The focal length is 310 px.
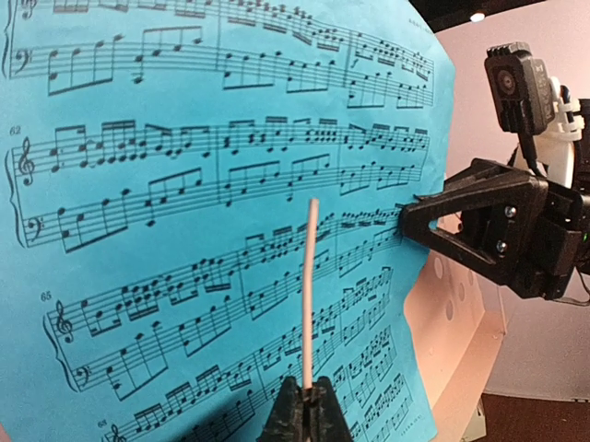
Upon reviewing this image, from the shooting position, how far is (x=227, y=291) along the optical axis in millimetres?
101

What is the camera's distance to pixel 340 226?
130 mm

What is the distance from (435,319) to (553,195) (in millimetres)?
138

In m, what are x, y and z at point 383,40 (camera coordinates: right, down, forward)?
(0.034, -0.080, 0.111)

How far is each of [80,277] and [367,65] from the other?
12.6cm

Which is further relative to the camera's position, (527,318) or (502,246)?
(527,318)

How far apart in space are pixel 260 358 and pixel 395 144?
0.112 m

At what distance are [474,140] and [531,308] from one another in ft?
1.425

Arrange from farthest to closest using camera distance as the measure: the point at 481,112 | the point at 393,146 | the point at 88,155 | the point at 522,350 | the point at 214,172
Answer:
the point at 522,350 → the point at 481,112 → the point at 393,146 → the point at 214,172 → the point at 88,155

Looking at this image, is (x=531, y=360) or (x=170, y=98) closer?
(x=170, y=98)

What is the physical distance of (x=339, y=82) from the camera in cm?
11.1

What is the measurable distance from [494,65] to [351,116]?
10.9 centimetres

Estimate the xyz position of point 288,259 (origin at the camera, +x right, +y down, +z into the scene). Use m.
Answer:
(-0.006, 0.011, 0.117)

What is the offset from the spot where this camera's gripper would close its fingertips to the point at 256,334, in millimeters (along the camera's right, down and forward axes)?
(-19, -14, 20)

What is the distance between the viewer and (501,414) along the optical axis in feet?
1.861

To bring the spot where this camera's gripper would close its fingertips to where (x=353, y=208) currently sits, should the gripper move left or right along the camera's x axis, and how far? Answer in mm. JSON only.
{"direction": "right", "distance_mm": 21}

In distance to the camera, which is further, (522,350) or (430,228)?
(522,350)

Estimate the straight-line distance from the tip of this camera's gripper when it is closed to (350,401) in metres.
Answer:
0.068

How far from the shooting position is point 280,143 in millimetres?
105

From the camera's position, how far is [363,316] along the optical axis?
0.159 m

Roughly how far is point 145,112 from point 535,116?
180 mm

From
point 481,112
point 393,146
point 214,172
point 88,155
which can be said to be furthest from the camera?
point 481,112

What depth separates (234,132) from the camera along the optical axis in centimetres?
9.3

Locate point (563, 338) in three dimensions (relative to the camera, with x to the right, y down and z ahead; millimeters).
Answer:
(645, 266, 549)

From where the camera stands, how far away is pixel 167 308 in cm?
8.6

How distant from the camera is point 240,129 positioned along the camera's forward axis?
9.4 cm

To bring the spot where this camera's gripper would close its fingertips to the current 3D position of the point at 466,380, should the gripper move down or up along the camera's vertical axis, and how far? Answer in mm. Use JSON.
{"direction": "down", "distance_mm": 76}
